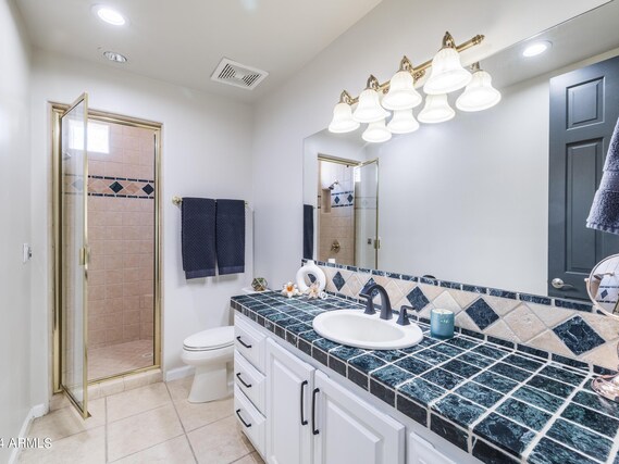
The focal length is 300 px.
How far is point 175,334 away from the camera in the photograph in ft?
8.31

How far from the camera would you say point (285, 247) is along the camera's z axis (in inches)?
95.1

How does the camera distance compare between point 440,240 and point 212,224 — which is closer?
point 440,240

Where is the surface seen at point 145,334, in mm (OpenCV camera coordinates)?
(-1754, 1100, 3285)

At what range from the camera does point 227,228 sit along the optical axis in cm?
267

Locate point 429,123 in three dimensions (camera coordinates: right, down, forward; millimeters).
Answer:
(560, -506, 1364)

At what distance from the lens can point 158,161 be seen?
8.22 feet

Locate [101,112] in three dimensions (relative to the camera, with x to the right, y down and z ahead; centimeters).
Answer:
(-154, -89, 229)

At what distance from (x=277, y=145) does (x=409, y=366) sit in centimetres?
204

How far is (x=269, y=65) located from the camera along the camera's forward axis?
7.18 ft

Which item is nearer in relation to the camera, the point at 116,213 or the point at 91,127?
the point at 91,127

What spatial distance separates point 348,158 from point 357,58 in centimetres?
57

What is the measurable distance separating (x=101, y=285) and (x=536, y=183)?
3631 millimetres

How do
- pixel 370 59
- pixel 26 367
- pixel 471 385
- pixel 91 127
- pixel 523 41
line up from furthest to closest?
pixel 91 127
pixel 26 367
pixel 370 59
pixel 523 41
pixel 471 385

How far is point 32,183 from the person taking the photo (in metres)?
2.04

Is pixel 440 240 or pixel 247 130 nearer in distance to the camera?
pixel 440 240

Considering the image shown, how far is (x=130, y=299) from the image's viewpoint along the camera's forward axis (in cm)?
323

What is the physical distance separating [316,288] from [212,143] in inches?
65.6

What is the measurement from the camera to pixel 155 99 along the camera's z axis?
245cm

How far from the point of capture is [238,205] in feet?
8.94

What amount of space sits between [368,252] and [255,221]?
1.48 meters

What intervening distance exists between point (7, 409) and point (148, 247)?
1.91 metres

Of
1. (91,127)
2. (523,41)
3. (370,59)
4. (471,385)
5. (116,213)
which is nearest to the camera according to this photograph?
(471,385)
